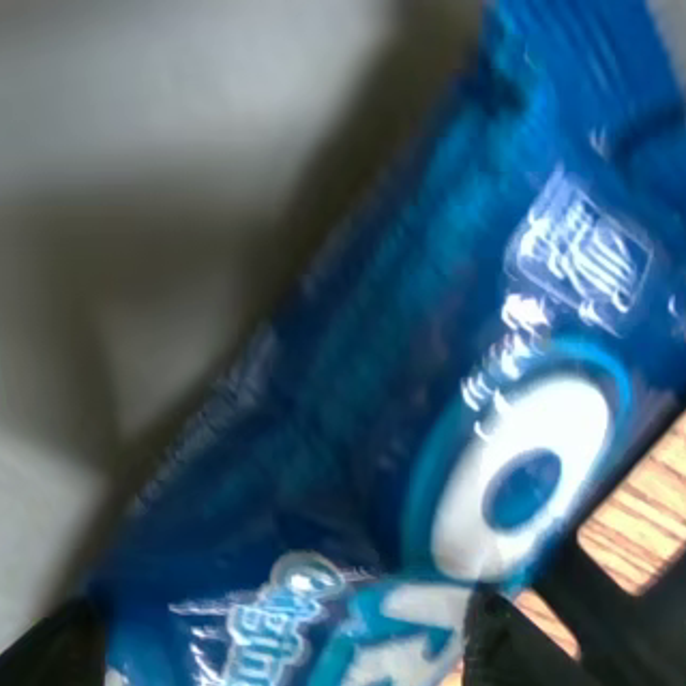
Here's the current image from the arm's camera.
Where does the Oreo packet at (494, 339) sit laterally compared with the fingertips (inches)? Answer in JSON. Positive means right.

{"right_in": 1.1}

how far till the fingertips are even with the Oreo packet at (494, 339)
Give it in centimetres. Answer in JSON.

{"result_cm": 1.2}

